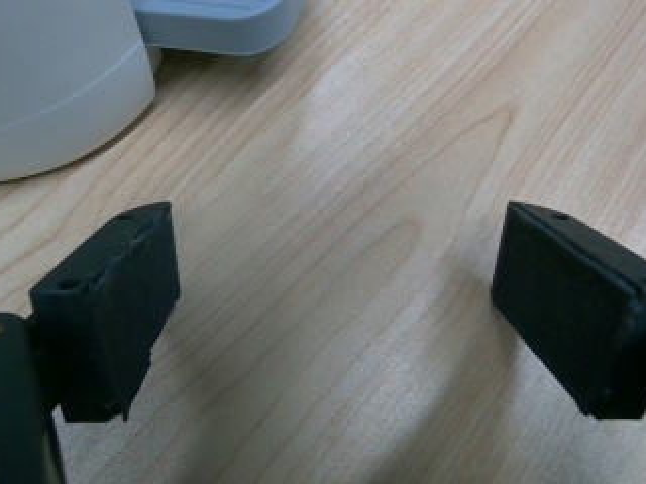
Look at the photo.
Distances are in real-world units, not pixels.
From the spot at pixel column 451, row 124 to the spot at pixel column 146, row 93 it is 8.6 cm.
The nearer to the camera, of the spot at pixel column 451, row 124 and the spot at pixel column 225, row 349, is the spot at pixel column 225, row 349.
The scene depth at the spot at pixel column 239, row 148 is 12.2 cm.
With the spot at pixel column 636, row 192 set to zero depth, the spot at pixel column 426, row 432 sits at -2.8 cm.
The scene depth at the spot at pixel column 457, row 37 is 14.4 cm.
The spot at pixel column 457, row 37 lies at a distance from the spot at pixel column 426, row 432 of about 12.0 cm.
